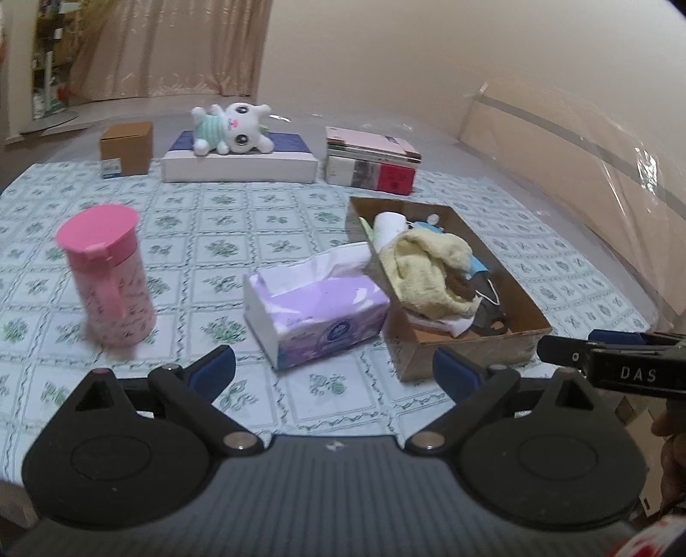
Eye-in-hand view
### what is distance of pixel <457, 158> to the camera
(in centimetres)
129.4

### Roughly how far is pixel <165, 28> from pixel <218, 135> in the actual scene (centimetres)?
171.3

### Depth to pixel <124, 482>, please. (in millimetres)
40

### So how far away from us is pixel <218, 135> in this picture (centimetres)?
61.5

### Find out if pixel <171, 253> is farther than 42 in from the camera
no

